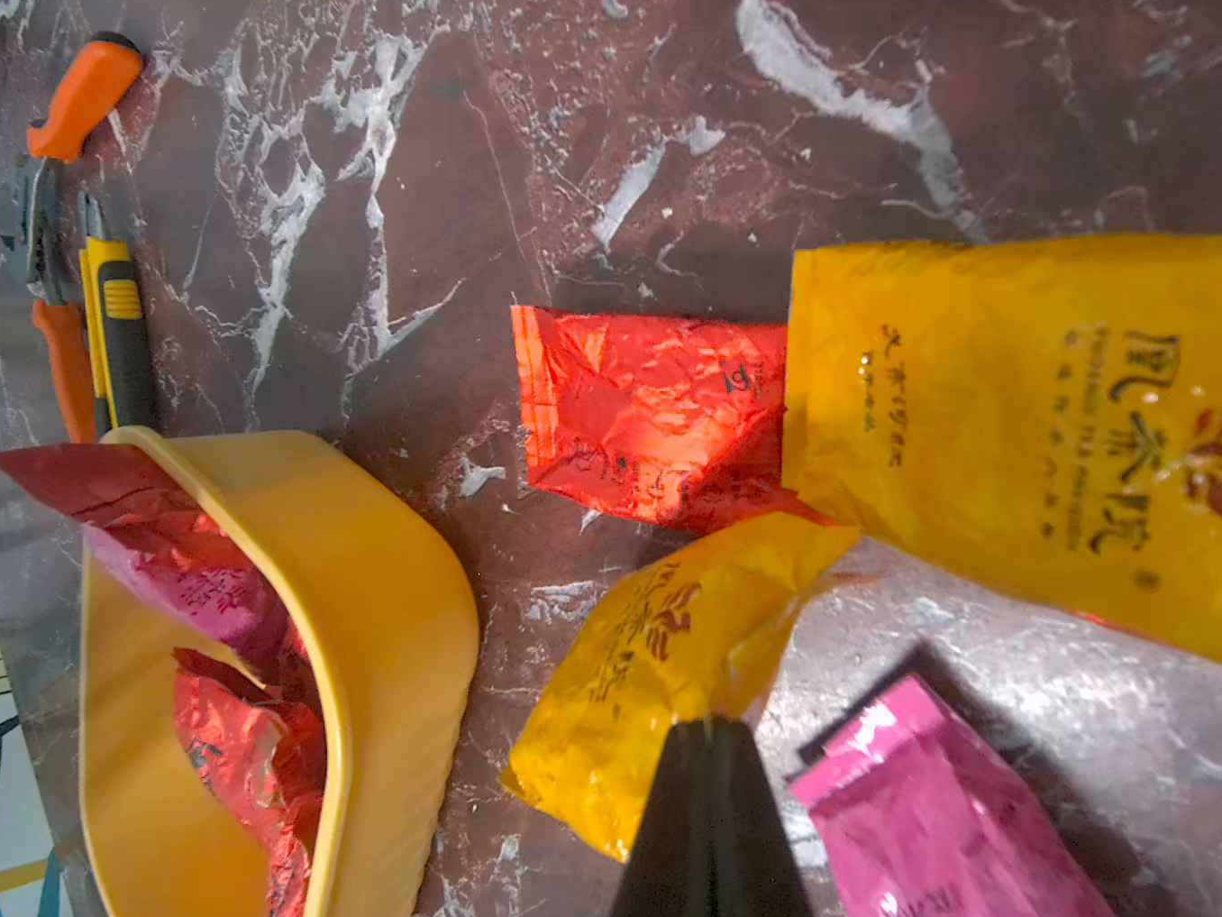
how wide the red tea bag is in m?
0.053
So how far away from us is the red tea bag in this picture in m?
0.159
